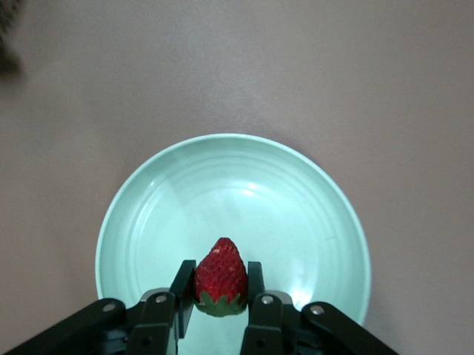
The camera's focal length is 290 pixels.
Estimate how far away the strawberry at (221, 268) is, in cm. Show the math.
True span: about 3.9 cm
Opposite edges: (221, 238), (221, 316)
Apparent span = 316 - 238 = 78 px
Depth = focal length * true span / apparent span = 290 * 3.9 / 78 = 14.5 cm
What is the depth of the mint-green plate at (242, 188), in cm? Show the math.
True span: about 18.6 cm
Opposite edges: (105, 214), (362, 233)
Apparent span = sqrt((362 - 105)^2 + (233 - 214)^2) = 258 px
Depth = focal length * true span / apparent span = 290 * 18.6 / 258 = 20.9 cm
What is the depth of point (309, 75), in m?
0.23
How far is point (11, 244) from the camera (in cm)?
25.2
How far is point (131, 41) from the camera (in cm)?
24.2
